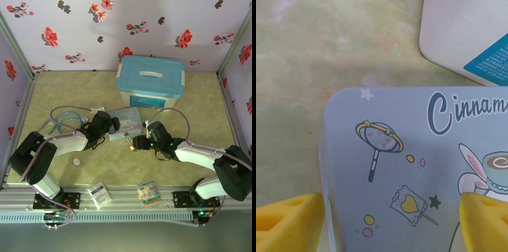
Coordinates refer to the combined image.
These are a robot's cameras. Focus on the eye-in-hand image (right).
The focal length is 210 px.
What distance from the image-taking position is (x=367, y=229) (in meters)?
0.08

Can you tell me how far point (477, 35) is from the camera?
169 millimetres

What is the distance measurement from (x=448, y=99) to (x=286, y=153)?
11.3 centimetres

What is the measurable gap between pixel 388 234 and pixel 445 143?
0.163 ft

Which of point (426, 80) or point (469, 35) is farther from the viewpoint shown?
point (426, 80)

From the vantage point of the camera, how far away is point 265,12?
17.3 centimetres

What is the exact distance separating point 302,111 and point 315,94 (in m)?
0.02

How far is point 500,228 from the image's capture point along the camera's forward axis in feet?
0.20

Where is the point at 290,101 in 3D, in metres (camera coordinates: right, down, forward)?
(-0.069, -0.018, 0.156)

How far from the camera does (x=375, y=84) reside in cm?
18.8

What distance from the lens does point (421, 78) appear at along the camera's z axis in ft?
0.69

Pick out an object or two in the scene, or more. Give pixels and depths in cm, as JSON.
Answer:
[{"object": "lid", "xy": [441, 173], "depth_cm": 9.8}]

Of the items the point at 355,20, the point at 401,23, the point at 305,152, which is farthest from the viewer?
the point at 401,23

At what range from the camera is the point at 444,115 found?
10.7 centimetres

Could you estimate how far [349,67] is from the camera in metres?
0.18

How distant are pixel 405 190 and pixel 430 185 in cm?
1.3

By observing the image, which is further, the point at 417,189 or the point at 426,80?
the point at 426,80

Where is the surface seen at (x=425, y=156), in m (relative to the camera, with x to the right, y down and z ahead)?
(0.021, 0.014, 0.098)
